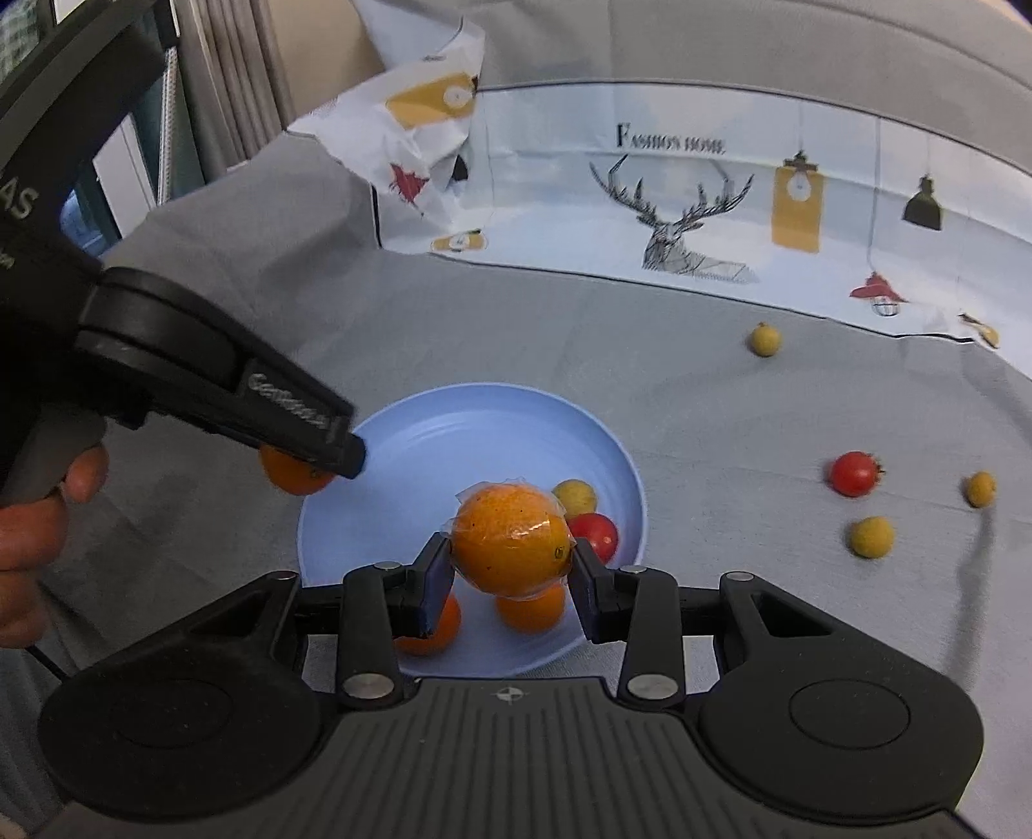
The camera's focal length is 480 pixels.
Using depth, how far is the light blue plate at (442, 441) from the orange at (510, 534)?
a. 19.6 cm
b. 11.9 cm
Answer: a
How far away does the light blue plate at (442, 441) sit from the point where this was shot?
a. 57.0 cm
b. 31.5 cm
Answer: b
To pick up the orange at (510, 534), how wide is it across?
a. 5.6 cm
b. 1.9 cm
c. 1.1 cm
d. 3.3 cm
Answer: d
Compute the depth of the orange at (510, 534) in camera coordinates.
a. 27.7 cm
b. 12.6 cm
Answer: b
